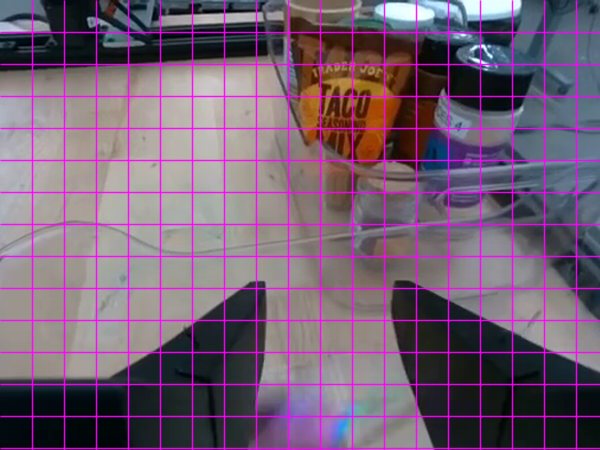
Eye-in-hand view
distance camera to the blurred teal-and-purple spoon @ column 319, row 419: 19.1 centimetres
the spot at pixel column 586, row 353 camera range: 22.1 centimetres
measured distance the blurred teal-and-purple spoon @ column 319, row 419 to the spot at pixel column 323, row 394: 1.2 centimetres
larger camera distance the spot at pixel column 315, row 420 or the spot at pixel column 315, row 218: the spot at pixel column 315, row 218
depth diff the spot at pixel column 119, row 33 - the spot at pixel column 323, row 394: 28.5 centimetres
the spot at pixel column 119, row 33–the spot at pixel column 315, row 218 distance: 37.6 centimetres
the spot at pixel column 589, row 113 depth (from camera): 217.7 centimetres
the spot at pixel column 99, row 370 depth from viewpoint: 20.3 centimetres
